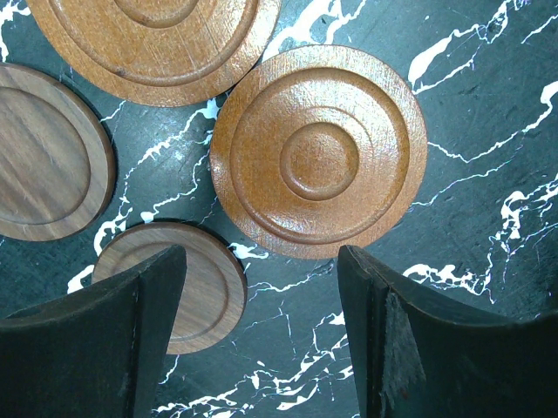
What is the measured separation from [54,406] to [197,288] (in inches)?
5.42

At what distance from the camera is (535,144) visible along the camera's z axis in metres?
0.186

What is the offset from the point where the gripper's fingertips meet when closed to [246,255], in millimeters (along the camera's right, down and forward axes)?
(-11, 9, 53)

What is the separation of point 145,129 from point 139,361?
0.118 metres

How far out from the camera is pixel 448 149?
0.185 meters

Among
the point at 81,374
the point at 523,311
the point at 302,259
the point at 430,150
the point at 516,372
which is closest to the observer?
the point at 516,372

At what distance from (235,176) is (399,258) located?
111 mm

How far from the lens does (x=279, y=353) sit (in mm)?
230

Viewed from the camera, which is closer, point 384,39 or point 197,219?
point 384,39

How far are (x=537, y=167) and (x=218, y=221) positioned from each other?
0.599 ft

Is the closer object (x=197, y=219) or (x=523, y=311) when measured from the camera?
(x=197, y=219)

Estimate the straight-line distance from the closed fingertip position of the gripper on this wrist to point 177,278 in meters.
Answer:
0.036

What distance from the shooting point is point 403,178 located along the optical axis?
178 millimetres

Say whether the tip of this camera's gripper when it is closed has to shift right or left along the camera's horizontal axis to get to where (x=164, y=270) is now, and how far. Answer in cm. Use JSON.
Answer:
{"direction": "left", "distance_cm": 3.2}

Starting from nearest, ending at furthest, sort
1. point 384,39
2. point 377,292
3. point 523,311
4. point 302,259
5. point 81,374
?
point 81,374
point 377,292
point 384,39
point 302,259
point 523,311

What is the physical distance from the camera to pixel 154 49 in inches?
5.99

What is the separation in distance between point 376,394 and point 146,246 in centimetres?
14.1

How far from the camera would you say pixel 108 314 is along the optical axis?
0.256 ft

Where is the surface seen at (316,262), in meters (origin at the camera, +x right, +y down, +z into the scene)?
(0.022, 0.030, 0.206)

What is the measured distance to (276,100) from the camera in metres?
0.162

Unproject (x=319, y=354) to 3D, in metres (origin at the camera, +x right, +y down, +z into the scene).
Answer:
(0.027, 0.097, 0.232)

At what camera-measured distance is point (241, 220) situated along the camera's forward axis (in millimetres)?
181

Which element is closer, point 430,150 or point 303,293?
point 430,150

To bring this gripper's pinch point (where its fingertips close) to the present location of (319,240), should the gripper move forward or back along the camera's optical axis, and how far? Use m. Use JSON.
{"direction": "forward", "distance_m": 0.039}

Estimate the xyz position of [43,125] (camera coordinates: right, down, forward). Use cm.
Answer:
(-11.4, -4.2, 16.3)

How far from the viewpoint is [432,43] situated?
16.6cm

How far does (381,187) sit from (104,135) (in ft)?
0.469
